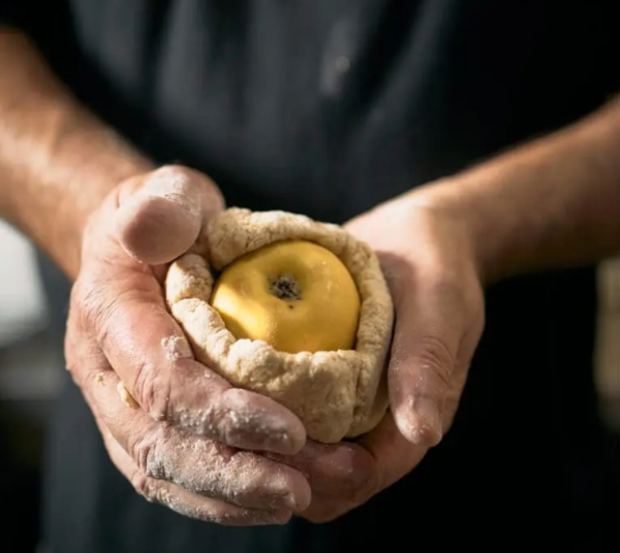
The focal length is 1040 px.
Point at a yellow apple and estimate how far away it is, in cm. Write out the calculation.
Location: (289, 298)
Edge pixels: (215, 284), (359, 311)
Size in the image = sqrt((359 - 215)**2 + (311 - 284)**2) = 147 px
True size ~ 6.9 cm
Depth = focal length * true size / size in the image = 1040 * 6.9 / 147 = 48.8 cm
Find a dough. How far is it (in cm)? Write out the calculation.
Location: (271, 370)
Edge pixels: (198, 238), (382, 416)
Size in the image = sqrt((382 - 198)**2 + (416 - 238)**2) = 256 px
True size ~ 11.9 cm
Depth = focal length * true size / size in the image = 1040 * 11.9 / 256 = 48.3 cm
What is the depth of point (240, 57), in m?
0.658
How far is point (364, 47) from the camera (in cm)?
63.8
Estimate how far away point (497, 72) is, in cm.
65.1
